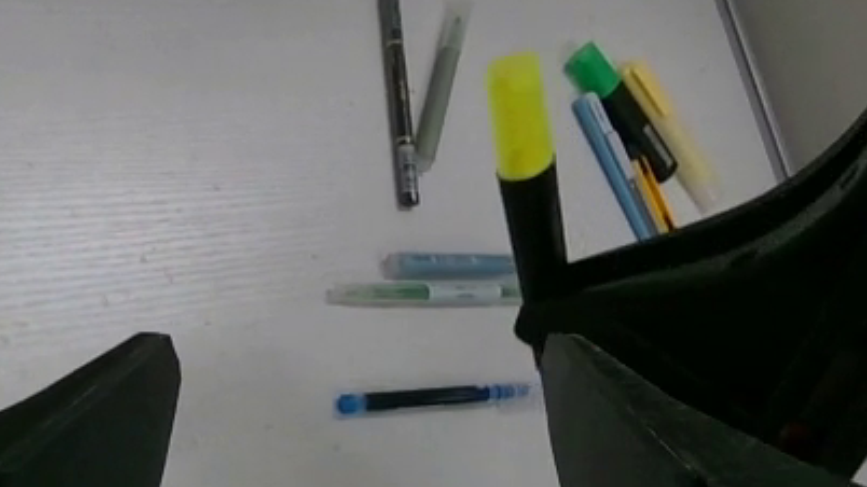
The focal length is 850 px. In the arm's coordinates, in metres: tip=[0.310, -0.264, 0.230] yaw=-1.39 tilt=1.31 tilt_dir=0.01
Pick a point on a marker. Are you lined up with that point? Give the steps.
Marker: at (391, 20)
Spot straight below the gripper: (68, 476)
Gap right in the picture ≈ 0.136 m
Gap up in the picture ≈ 0.253 m
Picture right, in the arm's axes = (cos(yaw), sin(yaw)) = (cos(-1.39), sin(-1.39)) = (0.180, -0.984)
Picture up, in the arm's axes = (-sin(yaw), cos(yaw)) = (0.984, 0.180)
Move = gap right × picture right + gap up × picture up = 0.136 × (0.180, -0.984) + 0.253 × (0.984, 0.180) = (0.273, -0.088) m
New position = tip + move = (0.310, -0.264) + (0.273, -0.088) = (0.583, -0.352) m
Length of the move = √(0.273² + (-0.088)²) = 0.287 m
Lined up (within 0.02 m)? 0.287 ≥ 0.02, so no
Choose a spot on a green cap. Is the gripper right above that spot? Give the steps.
Green cap: at (592, 72)
Spot straight below the gripper: (68, 476)
Gap right in the picture ≈ 0.285 m
Gap up in the picture ≈ 0.270 m
Picture right, in the arm's axes = (cos(yaw), sin(yaw)) = (cos(-1.39), sin(-1.39)) = (0.180, -0.984)
Picture up, in the arm's axes = (-sin(yaw), cos(yaw)) = (0.984, 0.180)
Move = gap right × picture right + gap up × picture up = 0.285 × (0.180, -0.984) + 0.270 × (0.984, 0.180) = (0.317, -0.232) m
New position = tip + move = (0.310, -0.264) + (0.317, -0.232) = (0.627, -0.496) m
Length of the move = √(0.317² + (-0.232)²) = 0.393 m
Lined up (within 0.02 m)? 0.393 ≥ 0.02, so no
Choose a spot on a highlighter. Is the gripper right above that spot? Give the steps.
Highlighter: at (525, 158)
Spot straight below the gripper: (68, 476)
Gap right in the picture ≈ 0.083 m
Gap up in the picture ≈ 0.080 m
Picture right, in the arm's axes = (cos(yaw), sin(yaw)) = (cos(-1.39), sin(-1.39)) = (0.180, -0.984)
Picture up, in the arm's axes = (-sin(yaw), cos(yaw)) = (0.984, 0.180)
Move = gap right × picture right + gap up × picture up = 0.083 × (0.180, -0.984) + 0.080 × (0.984, 0.180) = (0.094, -0.067) m
New position = tip + move = (0.310, -0.264) + (0.094, -0.067) = (0.404, -0.331) m
Length of the move = √(0.094² + (-0.067)²) = 0.115 m
Lined up (within 0.02 m)? 0.115 ≥ 0.02, so no
